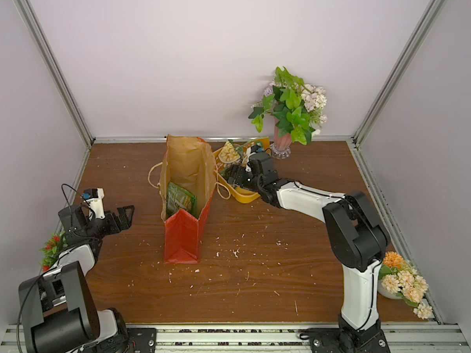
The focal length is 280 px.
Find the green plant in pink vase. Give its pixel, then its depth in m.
(295, 106), 0.903 m
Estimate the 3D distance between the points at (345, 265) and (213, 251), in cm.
44.5
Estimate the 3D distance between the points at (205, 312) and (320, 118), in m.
0.73
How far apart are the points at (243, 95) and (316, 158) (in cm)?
40.7
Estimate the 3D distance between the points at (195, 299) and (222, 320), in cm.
9.4
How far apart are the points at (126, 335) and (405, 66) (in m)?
1.18
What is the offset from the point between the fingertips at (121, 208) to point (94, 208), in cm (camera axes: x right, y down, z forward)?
-4.4, -1.7, -10.2
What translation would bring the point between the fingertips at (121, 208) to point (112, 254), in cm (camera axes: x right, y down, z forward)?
-3.4, 15.2, 1.3
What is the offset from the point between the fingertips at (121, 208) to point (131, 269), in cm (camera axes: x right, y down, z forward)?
4.1, 18.3, -3.1
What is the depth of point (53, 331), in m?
0.42
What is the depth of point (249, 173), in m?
0.89
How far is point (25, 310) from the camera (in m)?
0.43
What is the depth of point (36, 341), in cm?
41.7
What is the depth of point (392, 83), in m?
1.02
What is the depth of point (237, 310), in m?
0.80
